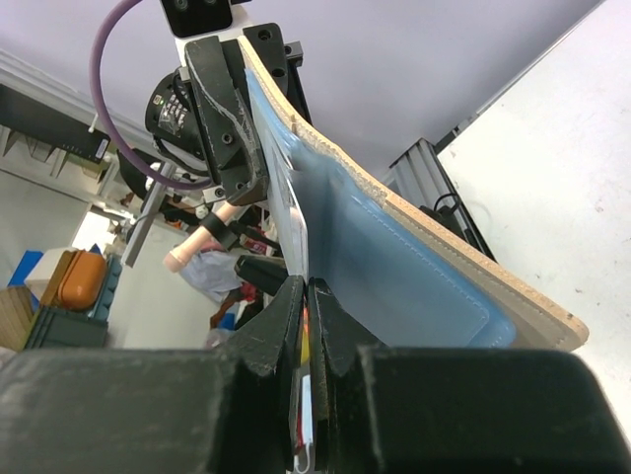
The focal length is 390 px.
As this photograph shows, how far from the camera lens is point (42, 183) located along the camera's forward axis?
2609 mm

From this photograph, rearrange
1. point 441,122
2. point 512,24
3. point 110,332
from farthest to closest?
point 110,332 → point 441,122 → point 512,24

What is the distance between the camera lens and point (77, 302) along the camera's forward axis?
217.3cm

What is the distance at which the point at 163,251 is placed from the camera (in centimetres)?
282.7

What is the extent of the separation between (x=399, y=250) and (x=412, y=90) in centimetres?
65.0

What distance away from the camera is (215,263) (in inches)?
105.61

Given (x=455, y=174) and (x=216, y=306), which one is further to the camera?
(x=216, y=306)

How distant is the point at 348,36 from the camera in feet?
2.022

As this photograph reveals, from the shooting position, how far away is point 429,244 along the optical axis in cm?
11.6

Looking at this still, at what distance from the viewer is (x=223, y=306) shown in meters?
2.729

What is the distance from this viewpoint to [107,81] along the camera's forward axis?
62.9cm

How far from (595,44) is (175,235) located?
2.839 m

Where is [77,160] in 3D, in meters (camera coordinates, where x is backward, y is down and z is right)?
(-2.652, -0.517, -1.628)

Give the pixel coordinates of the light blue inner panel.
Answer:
(394, 268)

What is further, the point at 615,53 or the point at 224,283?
the point at 224,283

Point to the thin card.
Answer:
(293, 211)

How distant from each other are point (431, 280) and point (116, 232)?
309.2 cm

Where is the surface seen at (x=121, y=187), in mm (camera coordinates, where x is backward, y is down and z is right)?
(-2760, -346, -1370)

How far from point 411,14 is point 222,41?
475 millimetres
